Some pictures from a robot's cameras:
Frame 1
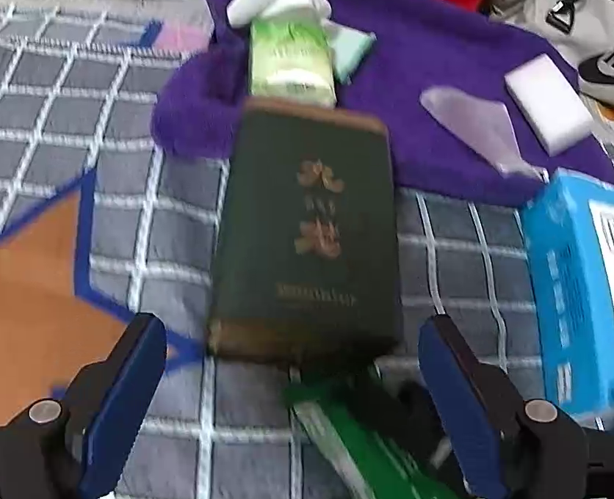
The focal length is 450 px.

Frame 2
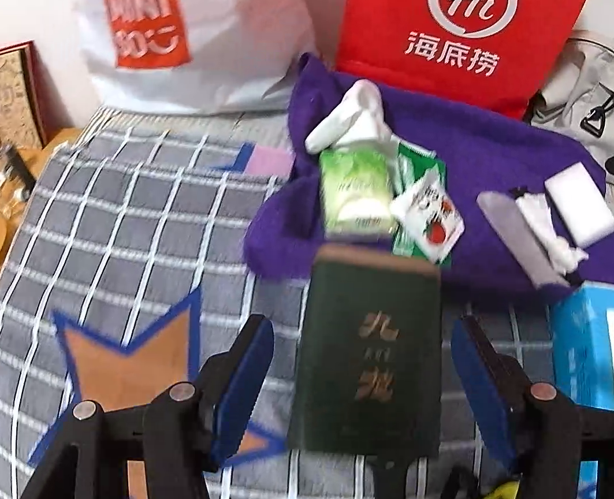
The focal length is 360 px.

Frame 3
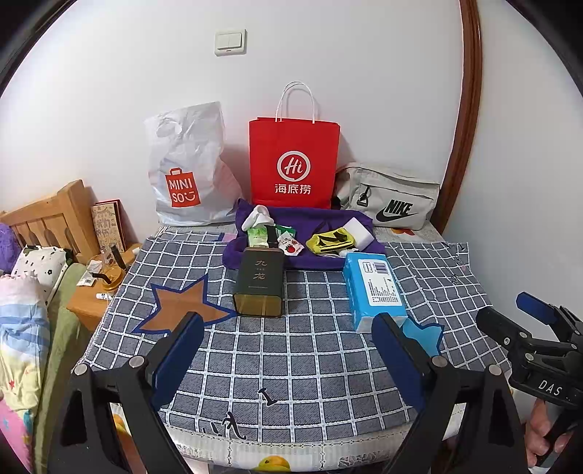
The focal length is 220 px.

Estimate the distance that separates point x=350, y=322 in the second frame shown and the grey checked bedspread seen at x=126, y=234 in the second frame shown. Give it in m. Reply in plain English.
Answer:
My estimate is 0.199 metres.
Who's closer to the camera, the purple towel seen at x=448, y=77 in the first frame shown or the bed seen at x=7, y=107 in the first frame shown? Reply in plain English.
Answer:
Closer: the bed
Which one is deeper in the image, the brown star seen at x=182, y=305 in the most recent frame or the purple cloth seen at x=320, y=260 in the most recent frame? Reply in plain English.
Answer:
The purple cloth is deeper.
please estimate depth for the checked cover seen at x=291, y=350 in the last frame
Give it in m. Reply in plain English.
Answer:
About 0.333 metres.
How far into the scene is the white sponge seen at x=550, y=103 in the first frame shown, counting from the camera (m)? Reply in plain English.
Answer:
I'd estimate 0.335 metres.
